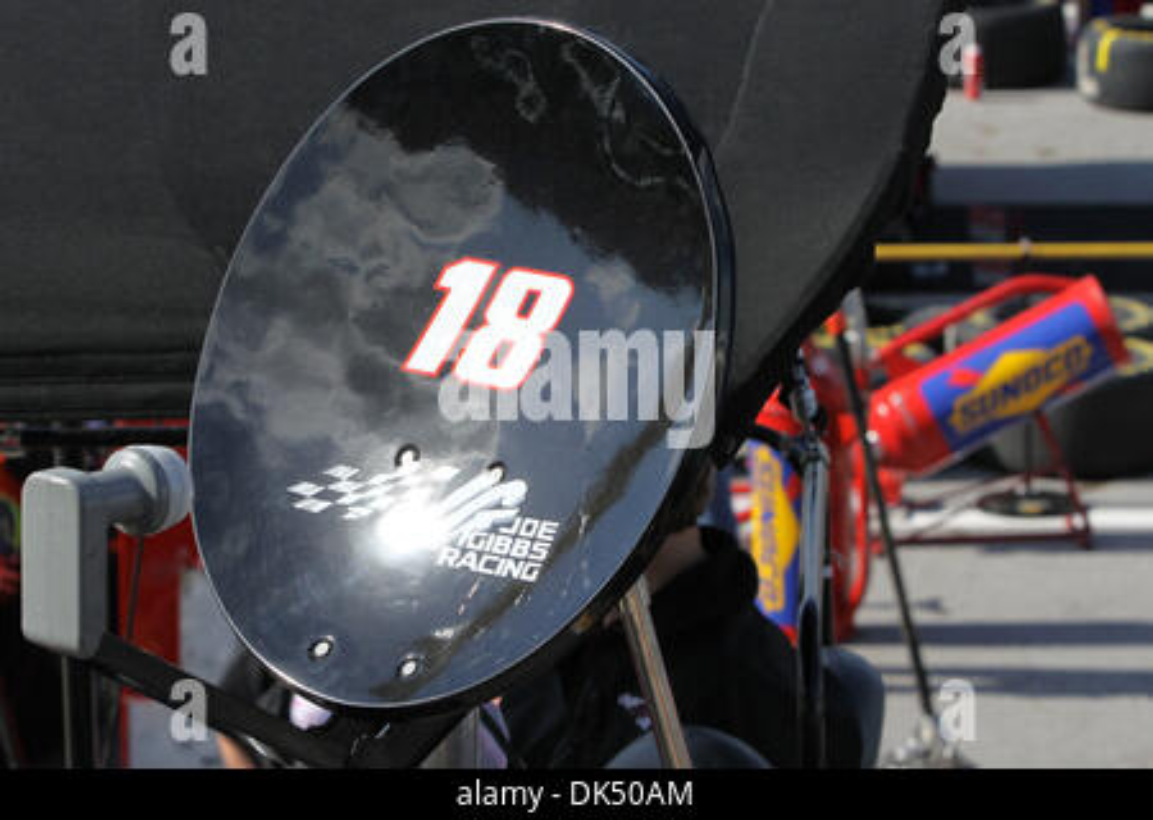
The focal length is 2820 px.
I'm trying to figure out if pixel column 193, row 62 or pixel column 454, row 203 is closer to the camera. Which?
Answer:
pixel column 454, row 203
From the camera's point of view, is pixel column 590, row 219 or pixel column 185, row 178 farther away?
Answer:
pixel column 185, row 178
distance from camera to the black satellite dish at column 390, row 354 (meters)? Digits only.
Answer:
2.19
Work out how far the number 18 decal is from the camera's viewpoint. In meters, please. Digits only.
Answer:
2.10
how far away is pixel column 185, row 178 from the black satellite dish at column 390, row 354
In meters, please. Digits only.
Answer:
0.54
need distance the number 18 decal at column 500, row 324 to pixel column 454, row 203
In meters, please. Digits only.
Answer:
0.14
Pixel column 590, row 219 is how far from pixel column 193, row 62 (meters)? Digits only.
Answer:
0.67
